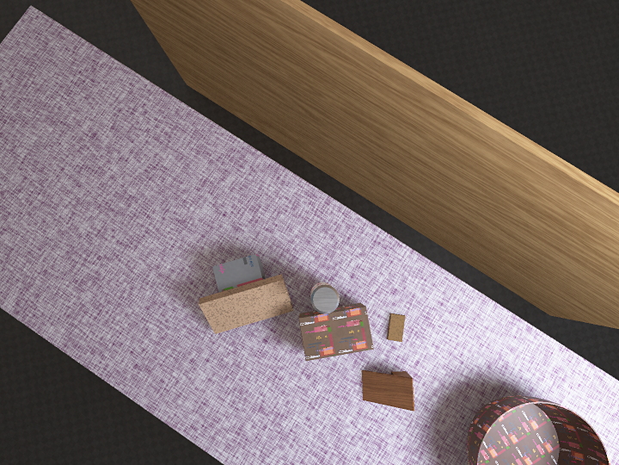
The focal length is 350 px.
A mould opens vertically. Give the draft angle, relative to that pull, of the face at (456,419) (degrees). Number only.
90
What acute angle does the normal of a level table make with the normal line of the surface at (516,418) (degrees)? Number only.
0
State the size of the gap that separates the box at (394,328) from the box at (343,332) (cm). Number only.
4.2
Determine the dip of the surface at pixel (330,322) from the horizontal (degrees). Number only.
0
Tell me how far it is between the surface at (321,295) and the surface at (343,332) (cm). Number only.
10.8
